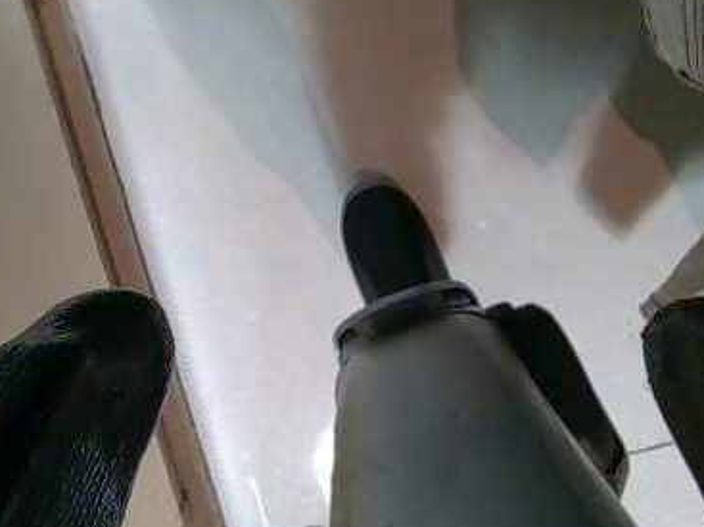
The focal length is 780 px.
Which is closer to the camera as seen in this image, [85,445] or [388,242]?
[85,445]

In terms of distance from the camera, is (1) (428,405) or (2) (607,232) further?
(2) (607,232)

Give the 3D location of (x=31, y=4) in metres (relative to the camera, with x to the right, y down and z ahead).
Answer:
(-0.247, -0.200, 0.599)

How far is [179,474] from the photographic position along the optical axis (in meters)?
0.68

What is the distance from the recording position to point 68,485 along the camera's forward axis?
0.07 m

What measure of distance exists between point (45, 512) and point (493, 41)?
572mm

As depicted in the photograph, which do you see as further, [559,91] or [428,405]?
[559,91]

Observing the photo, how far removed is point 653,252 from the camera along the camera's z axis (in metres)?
0.62

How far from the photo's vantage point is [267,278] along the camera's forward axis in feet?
2.10

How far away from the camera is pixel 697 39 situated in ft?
1.01

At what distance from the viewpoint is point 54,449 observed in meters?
0.07

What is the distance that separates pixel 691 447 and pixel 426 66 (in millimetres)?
530

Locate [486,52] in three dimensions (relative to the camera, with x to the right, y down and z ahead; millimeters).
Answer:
(103, -161, 592)

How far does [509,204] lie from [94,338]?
557 millimetres

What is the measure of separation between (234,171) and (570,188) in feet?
0.87

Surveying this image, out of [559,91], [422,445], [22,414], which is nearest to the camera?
[22,414]

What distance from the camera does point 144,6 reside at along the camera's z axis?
0.60 meters

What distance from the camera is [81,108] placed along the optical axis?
2.037 feet

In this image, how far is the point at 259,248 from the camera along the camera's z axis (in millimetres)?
636

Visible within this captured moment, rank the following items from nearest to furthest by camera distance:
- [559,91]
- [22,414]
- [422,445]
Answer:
[22,414], [422,445], [559,91]

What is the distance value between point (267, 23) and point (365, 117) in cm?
10.4

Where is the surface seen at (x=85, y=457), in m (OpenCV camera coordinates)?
(-0.026, 0.019, 0.076)

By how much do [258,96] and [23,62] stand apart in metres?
0.17
